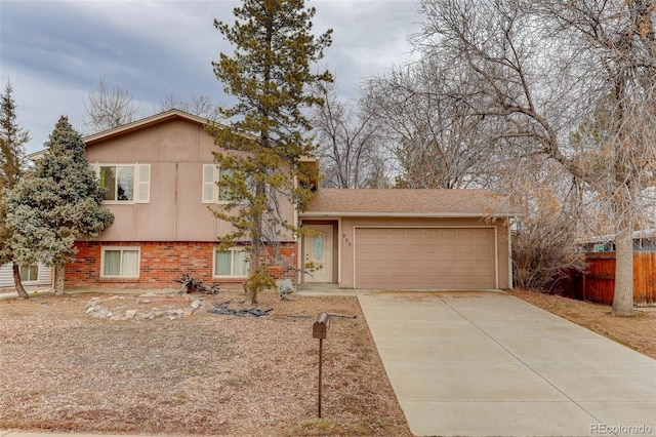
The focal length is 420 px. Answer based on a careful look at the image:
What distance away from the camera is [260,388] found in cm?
497

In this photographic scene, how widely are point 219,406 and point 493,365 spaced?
12.9 feet

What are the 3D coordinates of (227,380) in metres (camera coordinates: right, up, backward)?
(-1.24, -1.99, -5.20)

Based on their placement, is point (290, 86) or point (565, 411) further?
point (290, 86)

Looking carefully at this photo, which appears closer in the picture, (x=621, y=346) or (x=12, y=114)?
(x=621, y=346)

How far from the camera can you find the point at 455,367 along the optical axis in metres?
6.00

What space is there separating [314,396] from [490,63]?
28.9 feet

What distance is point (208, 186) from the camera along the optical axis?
12695 millimetres

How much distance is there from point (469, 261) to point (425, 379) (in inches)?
344

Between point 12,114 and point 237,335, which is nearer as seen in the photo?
point 237,335

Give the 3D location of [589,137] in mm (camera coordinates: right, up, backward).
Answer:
(4853, 1491, -7812)

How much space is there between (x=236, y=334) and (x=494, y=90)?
8.23 meters

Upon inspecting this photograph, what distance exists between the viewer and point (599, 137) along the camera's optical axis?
305 inches

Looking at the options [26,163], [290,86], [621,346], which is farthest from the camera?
[26,163]

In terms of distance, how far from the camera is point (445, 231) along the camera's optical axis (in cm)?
1363

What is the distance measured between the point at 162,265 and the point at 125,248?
1.27 meters

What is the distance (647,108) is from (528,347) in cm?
444

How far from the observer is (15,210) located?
10781mm

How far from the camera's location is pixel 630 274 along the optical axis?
378 inches

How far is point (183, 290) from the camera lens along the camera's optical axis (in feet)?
38.1

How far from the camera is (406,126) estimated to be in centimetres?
1900

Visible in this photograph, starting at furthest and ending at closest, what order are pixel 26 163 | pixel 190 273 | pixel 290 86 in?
pixel 26 163, pixel 190 273, pixel 290 86

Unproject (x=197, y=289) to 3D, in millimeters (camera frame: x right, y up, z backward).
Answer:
(-3688, -2011, -11898)
